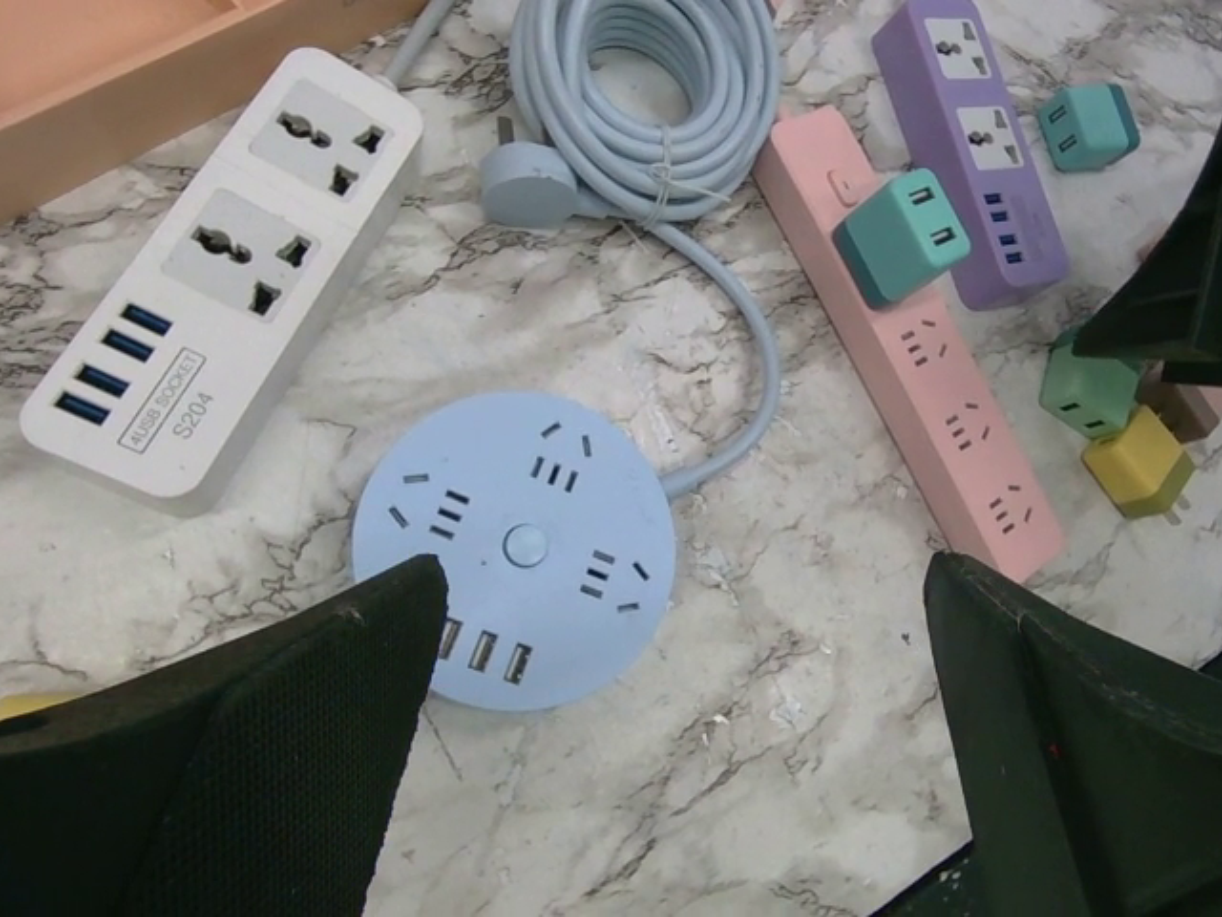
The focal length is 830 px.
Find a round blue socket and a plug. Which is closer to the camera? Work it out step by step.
Round blue socket: at (512, 488), depth ≈ 28.0 cm
Plug: at (900, 239), depth ≈ 32.6 cm
Comparison: 28.0 < 32.6
Answer: round blue socket
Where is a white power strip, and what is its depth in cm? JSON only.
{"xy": [147, 409], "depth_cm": 23.9}
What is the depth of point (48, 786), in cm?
6.0
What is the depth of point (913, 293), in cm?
35.1
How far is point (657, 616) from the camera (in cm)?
29.2
